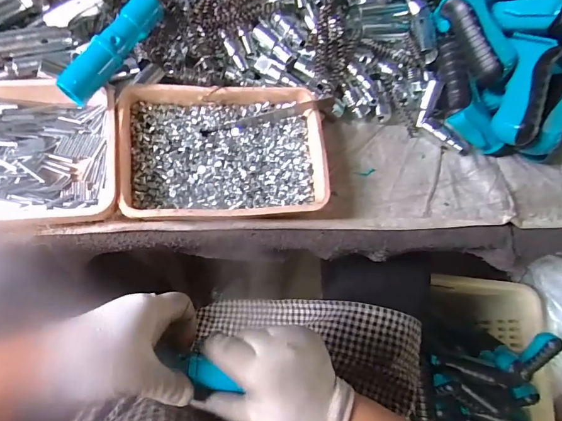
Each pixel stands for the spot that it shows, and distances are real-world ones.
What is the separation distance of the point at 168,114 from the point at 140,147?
47mm

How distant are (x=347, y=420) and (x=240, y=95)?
0.319 meters

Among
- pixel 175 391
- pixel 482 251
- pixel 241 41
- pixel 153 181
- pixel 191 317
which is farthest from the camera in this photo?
pixel 482 251

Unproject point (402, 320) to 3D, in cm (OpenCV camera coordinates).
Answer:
(16.1, 14.9, 50.8)

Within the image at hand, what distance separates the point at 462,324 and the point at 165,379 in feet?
2.793

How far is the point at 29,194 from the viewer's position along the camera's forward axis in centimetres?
34.0

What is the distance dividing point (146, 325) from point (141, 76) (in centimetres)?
27.0

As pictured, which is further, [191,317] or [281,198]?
[281,198]

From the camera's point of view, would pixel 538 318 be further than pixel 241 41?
Yes

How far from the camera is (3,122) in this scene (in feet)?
1.141

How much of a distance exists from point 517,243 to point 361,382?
253 mm

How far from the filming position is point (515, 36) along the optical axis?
45.3 cm

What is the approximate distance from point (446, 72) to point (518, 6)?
94mm

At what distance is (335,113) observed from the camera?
0.441m

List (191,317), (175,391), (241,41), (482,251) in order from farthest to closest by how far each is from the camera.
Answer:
(482,251) > (241,41) > (191,317) > (175,391)

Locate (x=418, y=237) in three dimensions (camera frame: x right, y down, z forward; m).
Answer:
(0.152, 0.032, 0.431)

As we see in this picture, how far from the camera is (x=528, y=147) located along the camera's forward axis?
43.9 centimetres

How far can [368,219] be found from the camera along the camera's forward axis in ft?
1.381

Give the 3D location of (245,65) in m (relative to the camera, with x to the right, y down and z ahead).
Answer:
(-0.041, -0.156, 0.415)

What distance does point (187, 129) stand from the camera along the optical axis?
0.390 m

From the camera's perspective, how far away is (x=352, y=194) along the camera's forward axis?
0.426 metres

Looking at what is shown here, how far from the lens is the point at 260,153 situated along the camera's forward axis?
40.1 cm

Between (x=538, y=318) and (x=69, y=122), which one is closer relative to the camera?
(x=69, y=122)
